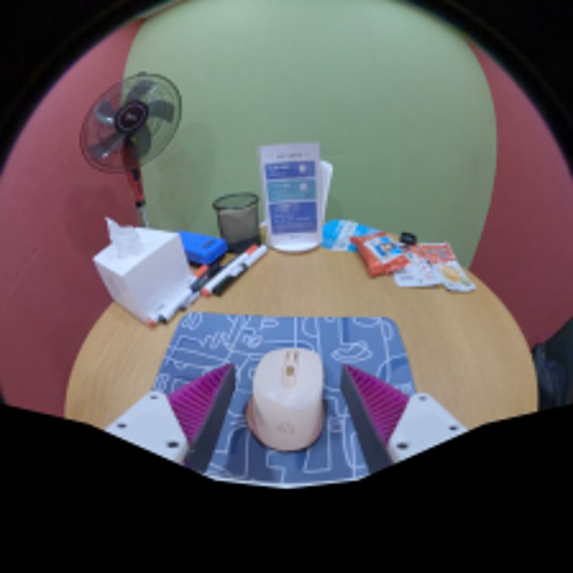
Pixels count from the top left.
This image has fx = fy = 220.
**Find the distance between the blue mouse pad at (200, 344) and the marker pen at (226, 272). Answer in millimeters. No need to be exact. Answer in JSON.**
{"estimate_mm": 136}

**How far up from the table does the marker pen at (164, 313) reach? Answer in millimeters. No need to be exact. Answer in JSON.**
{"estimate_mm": 16}

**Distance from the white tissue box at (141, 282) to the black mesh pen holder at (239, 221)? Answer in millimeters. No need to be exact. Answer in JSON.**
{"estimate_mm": 206}

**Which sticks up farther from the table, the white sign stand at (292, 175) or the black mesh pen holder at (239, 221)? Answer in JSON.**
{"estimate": "white sign stand"}

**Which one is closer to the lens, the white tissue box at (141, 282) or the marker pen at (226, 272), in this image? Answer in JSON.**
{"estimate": "white tissue box"}

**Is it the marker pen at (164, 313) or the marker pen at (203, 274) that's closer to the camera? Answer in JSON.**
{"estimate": "marker pen at (164, 313)"}

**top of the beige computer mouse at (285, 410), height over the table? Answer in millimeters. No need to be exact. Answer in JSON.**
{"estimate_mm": 55}

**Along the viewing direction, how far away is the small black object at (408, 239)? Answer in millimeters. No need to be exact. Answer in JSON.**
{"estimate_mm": 443}

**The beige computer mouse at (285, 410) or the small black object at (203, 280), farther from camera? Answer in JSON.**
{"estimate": "small black object"}

